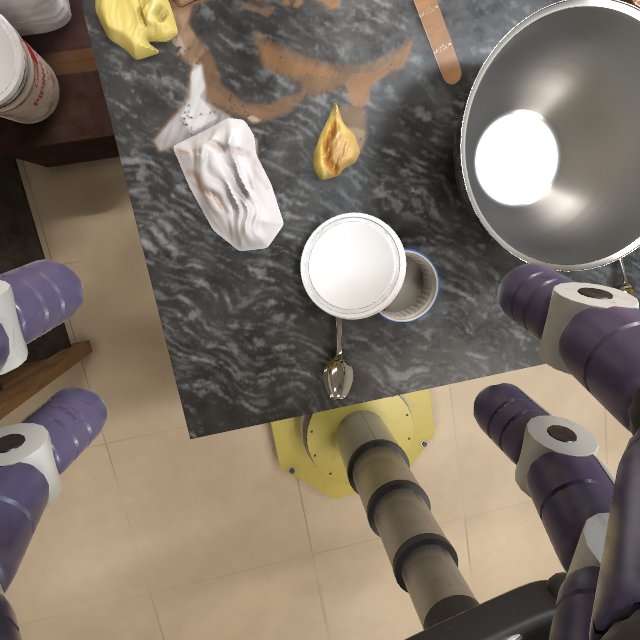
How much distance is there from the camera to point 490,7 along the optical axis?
53.9cm

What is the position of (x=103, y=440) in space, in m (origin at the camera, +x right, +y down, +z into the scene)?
(-0.720, 0.401, 1.516)

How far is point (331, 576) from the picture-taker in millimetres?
1733

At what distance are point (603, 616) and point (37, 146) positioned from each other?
1.324 m

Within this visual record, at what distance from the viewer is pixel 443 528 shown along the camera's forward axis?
1.756m

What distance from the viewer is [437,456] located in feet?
5.550

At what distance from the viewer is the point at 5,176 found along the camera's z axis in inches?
49.48

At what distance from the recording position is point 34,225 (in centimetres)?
130.1

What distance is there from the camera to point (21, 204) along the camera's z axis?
127.6cm

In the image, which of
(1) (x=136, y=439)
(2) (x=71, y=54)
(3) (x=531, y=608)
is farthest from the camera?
(1) (x=136, y=439)

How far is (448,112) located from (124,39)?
0.375 m

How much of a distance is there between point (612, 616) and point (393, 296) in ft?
1.548

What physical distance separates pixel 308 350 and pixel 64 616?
1.700 metres

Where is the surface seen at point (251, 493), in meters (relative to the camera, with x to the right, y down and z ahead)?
(-0.244, 0.618, 1.623)

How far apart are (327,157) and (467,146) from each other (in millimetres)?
170

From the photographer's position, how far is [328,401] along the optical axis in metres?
0.609

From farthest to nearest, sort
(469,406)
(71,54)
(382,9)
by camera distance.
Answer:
(469,406), (71,54), (382,9)

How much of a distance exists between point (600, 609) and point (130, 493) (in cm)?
174.3

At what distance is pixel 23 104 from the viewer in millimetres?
942

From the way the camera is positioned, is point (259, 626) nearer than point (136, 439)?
No

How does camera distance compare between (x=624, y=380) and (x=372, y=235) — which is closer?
(x=624, y=380)

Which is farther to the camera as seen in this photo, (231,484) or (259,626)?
(259,626)

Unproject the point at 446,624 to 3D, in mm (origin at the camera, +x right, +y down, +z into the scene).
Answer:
(171, 413, 617)
